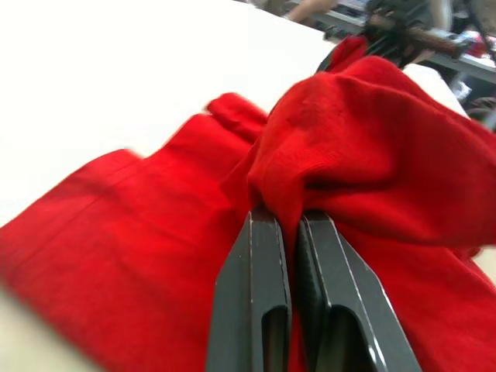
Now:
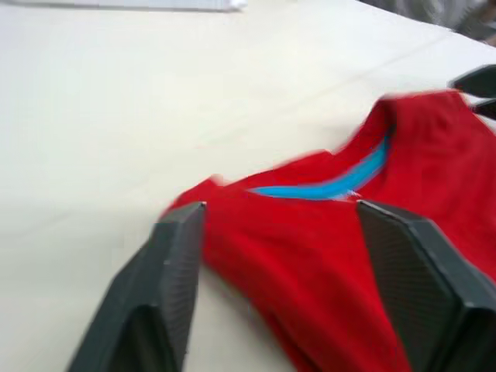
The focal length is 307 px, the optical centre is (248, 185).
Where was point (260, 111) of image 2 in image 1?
[69, 108]
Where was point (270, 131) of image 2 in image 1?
[81, 127]
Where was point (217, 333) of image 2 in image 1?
[18, 347]
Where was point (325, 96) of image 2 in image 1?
[142, 82]
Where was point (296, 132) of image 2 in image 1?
[111, 123]
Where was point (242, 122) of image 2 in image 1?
[47, 122]
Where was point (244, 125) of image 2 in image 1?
[49, 126]
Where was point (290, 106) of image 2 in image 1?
[104, 97]
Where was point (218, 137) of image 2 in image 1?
[16, 143]
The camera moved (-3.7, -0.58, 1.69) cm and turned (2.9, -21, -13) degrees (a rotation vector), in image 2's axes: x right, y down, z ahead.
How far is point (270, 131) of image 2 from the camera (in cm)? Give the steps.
Same point in image 1: (81, 127)
Lens distortion: small
Without the rotation = (81, 127) rotated by (-2.9, 21, 13) degrees = (220, 128)
Shift in x = 220 - 270 = -50 px
Pixels from centre = 220 - 248 = -28 px
Depth = (focal length * move right - pixels from centre * move ahead) / shift = (307 * (-3.7) - (-28) * 1.69) / (-50) = (-1135.9 - (-47.32)) / (-50) = -1088.58 / (-50) = 21.8 cm
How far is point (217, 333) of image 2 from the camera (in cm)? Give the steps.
Same point in image 1: (18, 347)
Lens distortion: small
Without the rotation = (18, 347) rotated by (-2.9, 21, 13) degrees = (132, 299)
Shift in x = 132 - 217 = -85 px
Pixels from centre = 132 - 248 = -116 px
Depth = (focal length * move right - pixels from centre * move ahead) / shift = (307 * (-3.7) - (-116) * 1.69) / (-85) = (-1135.9 - (-196.04)) / (-85) = -939.86 / (-85) = 11.1 cm
